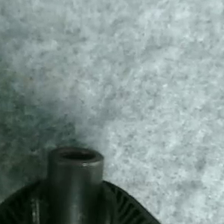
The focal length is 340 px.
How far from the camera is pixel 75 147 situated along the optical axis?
12.1 cm

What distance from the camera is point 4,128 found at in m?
0.116

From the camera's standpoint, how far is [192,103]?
5.27 inches

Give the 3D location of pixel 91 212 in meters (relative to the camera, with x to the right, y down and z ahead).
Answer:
(-0.006, 0.032, 0.105)

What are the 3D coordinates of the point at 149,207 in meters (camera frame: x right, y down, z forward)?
(0.014, 0.037, 0.130)

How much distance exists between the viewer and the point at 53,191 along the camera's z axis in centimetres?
10.4

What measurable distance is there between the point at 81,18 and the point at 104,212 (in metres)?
0.068

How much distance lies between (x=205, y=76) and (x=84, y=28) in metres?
0.050

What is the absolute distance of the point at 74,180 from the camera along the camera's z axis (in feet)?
0.333

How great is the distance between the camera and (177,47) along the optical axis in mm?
132

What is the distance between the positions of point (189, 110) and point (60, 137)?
2.01 inches

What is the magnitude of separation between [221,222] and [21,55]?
0.330 ft

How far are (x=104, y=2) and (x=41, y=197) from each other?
7.2 cm

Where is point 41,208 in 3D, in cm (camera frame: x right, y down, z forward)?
(-2.2, 3.0, 10.5)

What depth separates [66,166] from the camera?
3.98 inches

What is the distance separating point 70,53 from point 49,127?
2.8cm

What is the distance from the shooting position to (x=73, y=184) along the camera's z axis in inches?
4.00

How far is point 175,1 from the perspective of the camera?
13.1 centimetres
